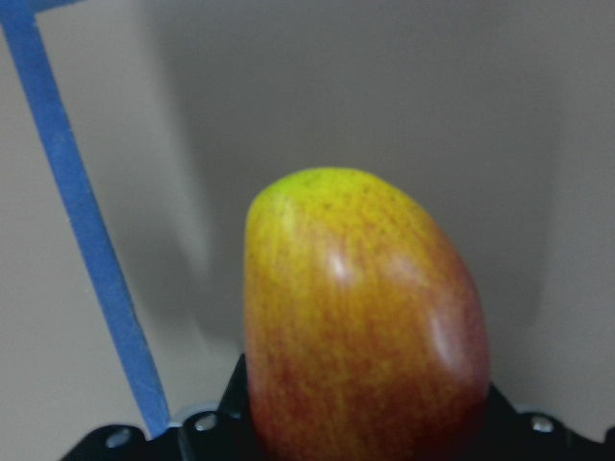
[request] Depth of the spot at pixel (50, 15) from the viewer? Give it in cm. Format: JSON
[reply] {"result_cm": 12.9}
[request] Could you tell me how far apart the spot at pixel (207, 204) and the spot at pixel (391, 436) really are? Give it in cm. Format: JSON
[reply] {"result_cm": 8.6}
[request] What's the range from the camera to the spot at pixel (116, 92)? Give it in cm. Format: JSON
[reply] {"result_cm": 13.4}
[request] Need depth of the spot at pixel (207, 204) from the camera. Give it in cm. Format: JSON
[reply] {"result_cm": 14.3}
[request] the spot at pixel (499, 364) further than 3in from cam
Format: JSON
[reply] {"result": true}
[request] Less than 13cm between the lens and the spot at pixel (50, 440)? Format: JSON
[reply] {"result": false}
